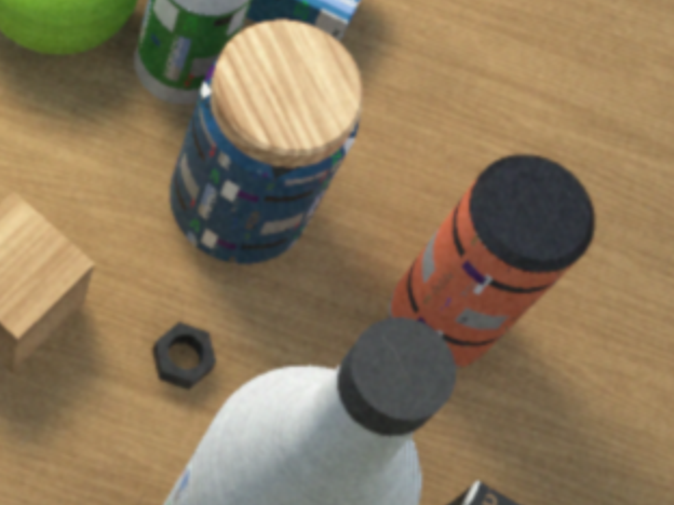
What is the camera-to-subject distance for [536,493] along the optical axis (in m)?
0.789

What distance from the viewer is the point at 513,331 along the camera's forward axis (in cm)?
81.7

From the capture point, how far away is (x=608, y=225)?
2.794 feet

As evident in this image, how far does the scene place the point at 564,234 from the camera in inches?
27.12

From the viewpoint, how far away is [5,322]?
70.7 cm

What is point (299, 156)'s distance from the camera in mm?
690
